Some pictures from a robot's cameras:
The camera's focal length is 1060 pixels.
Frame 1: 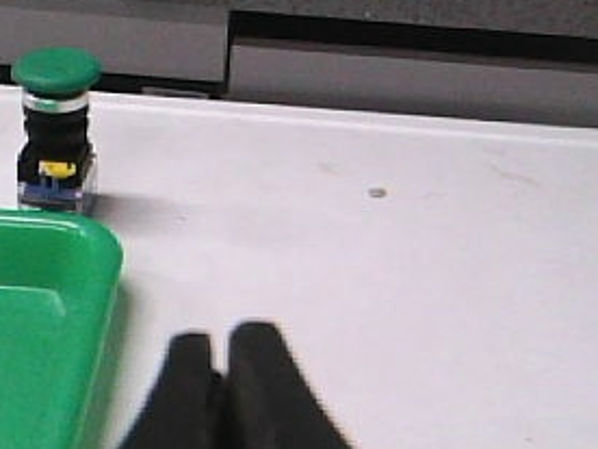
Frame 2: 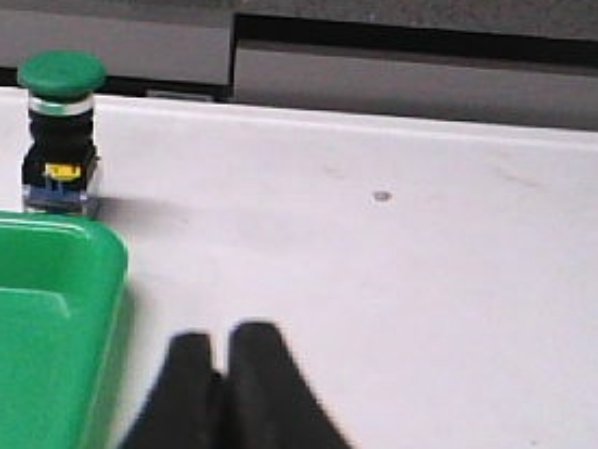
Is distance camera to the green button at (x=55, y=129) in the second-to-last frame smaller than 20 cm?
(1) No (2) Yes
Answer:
1
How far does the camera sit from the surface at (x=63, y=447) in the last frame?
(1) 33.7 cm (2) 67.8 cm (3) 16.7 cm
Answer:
1
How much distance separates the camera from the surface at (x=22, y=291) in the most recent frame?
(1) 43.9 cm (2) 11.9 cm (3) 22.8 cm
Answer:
1
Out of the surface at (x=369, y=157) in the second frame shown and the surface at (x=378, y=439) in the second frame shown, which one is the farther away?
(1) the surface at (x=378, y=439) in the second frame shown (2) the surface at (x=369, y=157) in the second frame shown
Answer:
2
